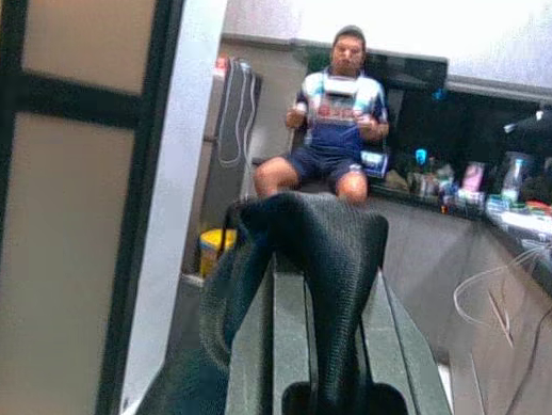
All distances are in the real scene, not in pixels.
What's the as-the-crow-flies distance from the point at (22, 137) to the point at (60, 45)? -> 20.4 cm.
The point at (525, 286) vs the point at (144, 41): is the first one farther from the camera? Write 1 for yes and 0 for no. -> 1
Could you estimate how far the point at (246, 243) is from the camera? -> 10.0 cm.
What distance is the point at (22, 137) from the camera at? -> 86.4 cm.
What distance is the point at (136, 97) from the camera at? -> 100.3 cm.
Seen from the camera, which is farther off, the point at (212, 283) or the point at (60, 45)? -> The point at (60, 45).
